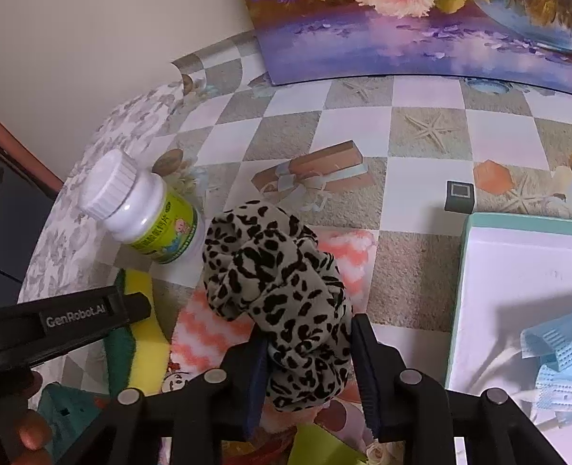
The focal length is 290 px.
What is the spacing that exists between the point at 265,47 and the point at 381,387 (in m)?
0.325

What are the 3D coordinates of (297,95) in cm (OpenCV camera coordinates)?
(1.0, -14.5, 28.8)

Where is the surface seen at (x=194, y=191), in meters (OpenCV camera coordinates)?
(-0.090, -0.040, 0.277)

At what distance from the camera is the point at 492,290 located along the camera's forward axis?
5.34 inches

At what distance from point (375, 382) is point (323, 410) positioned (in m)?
0.093

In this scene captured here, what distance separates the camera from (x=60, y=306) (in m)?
0.094

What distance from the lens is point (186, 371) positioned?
0.155m

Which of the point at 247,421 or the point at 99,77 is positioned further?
the point at 99,77

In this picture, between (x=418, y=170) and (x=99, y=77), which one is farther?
(x=99, y=77)

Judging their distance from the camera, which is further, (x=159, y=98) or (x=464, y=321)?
(x=159, y=98)

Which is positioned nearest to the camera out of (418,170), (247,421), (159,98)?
(247,421)

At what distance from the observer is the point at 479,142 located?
18.3 centimetres

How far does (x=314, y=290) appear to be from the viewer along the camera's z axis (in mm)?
104

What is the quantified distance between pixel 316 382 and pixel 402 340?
7.0cm

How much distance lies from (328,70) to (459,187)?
0.187m

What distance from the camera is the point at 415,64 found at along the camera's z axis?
232 millimetres

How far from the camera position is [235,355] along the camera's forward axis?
0.302 feet

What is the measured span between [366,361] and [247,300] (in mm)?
45

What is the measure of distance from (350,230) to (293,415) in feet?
0.402

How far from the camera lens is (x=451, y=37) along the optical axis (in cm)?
19.5

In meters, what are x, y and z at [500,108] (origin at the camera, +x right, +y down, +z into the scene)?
(0.183, -0.111, 0.188)

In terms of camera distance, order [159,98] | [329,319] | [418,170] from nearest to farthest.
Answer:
[329,319] → [418,170] → [159,98]

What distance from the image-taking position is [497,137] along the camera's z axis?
0.178 m
